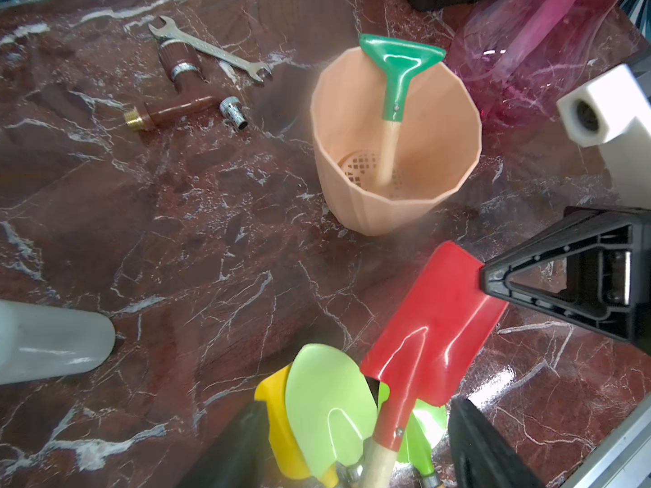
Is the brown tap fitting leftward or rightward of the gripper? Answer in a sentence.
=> In the photo, the brown tap fitting is found to the left of the gripper.
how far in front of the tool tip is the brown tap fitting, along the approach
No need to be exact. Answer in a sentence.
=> Projected onto the approach axis, the distance from the fingertips to the brown tap fitting comes to 0.29 metres.
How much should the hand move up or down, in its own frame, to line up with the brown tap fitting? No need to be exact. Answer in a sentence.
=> On the wrist cam picture, the brown tap fitting is away from where the fingers aim, vertically, by 0.07 metres up.
